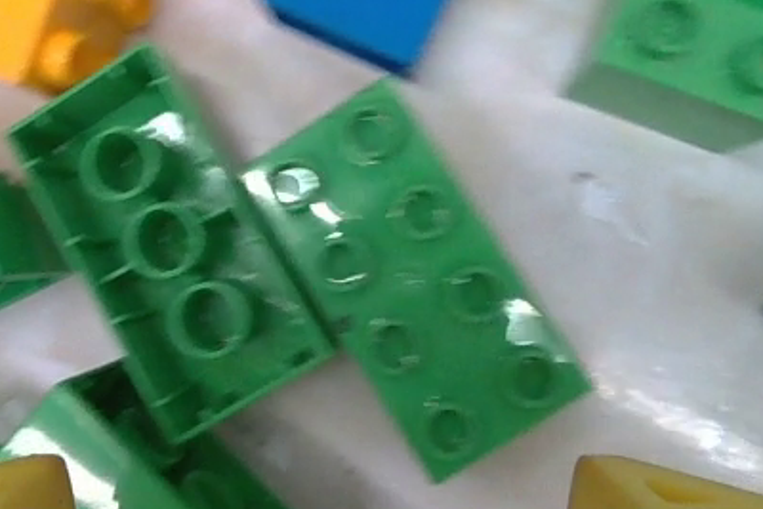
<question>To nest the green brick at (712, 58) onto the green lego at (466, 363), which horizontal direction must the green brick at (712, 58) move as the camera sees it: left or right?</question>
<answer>left</answer>
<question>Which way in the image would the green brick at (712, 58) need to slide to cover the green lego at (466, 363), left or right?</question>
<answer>left</answer>
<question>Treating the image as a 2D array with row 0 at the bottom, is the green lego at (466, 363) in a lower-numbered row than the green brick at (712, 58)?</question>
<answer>yes</answer>
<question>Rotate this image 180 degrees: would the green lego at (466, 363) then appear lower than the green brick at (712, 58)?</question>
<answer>no</answer>
